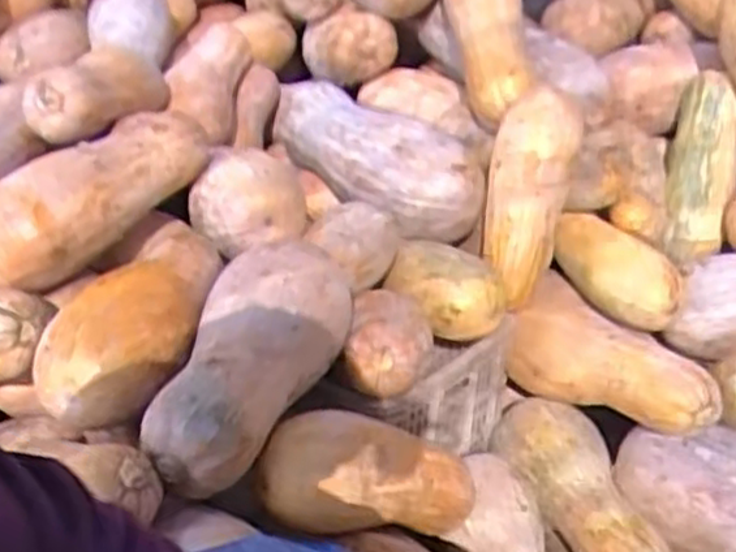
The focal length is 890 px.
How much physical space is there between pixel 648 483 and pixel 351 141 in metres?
0.663

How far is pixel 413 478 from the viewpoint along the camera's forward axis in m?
1.010

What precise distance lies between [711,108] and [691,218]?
0.203 meters

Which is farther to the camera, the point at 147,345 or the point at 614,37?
the point at 614,37

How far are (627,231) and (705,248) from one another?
6.90 inches

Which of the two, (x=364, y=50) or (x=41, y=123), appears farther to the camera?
(x=364, y=50)

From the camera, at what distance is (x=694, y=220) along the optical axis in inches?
62.19

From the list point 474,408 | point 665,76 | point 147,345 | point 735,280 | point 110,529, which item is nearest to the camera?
point 110,529

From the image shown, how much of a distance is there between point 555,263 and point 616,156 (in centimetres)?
20.6

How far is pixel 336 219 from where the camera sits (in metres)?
1.257

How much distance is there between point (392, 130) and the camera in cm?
137.0

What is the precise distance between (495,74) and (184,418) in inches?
30.77

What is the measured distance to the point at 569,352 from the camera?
128.5 cm

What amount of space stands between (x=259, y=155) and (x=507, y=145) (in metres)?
0.376

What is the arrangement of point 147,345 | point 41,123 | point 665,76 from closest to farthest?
point 147,345 → point 41,123 → point 665,76

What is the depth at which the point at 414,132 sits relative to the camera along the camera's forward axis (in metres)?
1.369

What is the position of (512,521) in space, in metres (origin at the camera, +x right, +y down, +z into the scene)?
(0.186, 0.316, 1.159)

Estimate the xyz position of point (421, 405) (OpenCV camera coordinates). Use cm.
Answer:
(7.0, 17.1, 118.5)

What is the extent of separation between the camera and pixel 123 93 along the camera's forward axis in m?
1.291

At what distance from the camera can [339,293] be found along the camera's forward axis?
3.489ft

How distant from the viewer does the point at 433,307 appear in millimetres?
1254

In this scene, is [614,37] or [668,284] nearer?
[668,284]

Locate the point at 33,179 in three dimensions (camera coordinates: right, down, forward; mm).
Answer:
(-411, -119, 1080)
